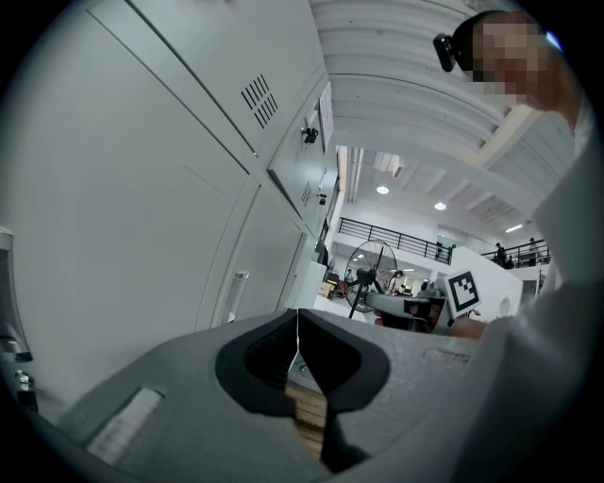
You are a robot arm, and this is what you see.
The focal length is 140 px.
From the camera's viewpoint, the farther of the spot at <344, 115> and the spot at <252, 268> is the spot at <344, 115>.
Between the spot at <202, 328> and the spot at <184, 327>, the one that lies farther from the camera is the spot at <202, 328>.
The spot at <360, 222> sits 591.9 cm from the camera.
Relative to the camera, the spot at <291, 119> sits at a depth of 23.7 cm.
